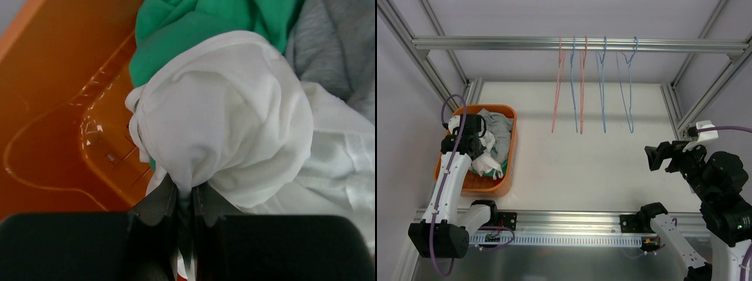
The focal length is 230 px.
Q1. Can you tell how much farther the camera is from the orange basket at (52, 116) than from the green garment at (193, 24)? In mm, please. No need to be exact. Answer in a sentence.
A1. Along the optical axis, the orange basket at (52, 116) is offset behind the green garment at (193, 24) by 75 millimetres.

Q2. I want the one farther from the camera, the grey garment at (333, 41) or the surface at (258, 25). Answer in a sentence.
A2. Checking the grey garment at (333, 41) against the surface at (258, 25), the farther from the camera turns out to be the surface at (258, 25).

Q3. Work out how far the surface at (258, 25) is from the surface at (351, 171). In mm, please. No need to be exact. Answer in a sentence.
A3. The estimated distance from the surface at (351, 171) to the surface at (258, 25) is 104 millimetres.

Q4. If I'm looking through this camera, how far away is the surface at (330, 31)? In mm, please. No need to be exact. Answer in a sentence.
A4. The estimated depth of the surface at (330, 31) from the camera is 126 millimetres.

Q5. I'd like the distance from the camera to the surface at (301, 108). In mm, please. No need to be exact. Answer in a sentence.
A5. Seen from the camera, the surface at (301, 108) lies at a depth of 106 millimetres.

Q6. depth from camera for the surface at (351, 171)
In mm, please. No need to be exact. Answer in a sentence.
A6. Seen from the camera, the surface at (351, 171) lies at a depth of 114 millimetres.

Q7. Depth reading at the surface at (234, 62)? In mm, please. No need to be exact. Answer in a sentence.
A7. In this image, the depth of the surface at (234, 62) is roughly 110 millimetres.

